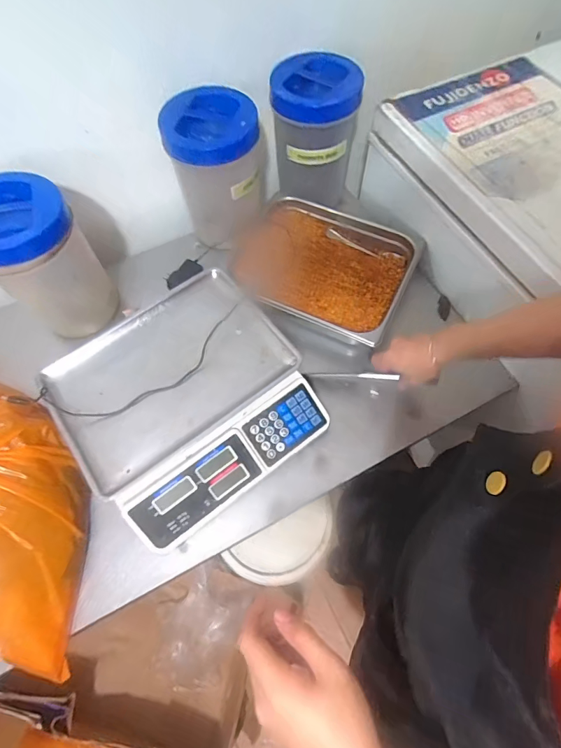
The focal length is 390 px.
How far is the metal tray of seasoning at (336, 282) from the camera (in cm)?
75.8
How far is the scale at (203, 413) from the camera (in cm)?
61.2
